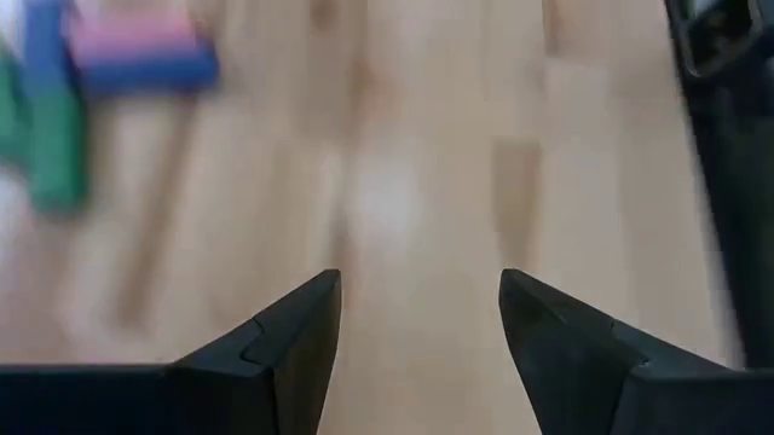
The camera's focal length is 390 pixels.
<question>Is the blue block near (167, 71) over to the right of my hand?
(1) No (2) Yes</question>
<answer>(1)</answer>
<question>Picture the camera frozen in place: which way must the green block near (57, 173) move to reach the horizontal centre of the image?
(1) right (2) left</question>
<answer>(1)</answer>
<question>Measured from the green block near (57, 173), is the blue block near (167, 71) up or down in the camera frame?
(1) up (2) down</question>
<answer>(1)</answer>
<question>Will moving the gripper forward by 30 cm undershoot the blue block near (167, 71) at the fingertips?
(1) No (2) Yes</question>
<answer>(1)</answer>
